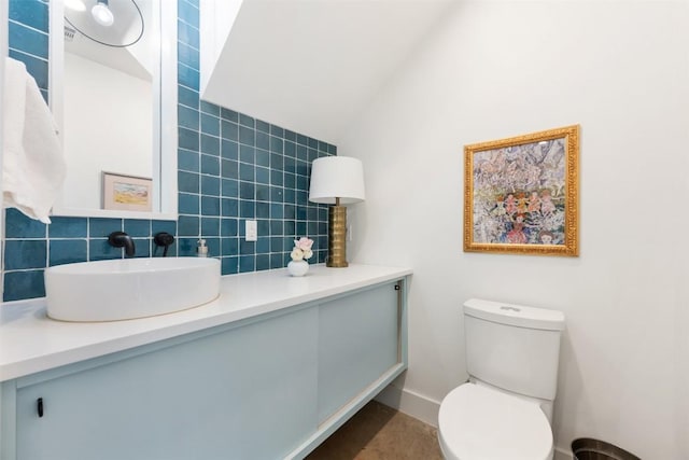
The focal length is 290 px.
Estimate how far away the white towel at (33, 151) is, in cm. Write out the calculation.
Opposite edges: (25, 66), (25, 215)
Actual size ≈ 35.2 cm
Apparent size = 215 − 66 = 149 px
Depth = focal length × actual size ÷ apparent size = 290 × 35.2 ÷ 149 = 68.5 cm
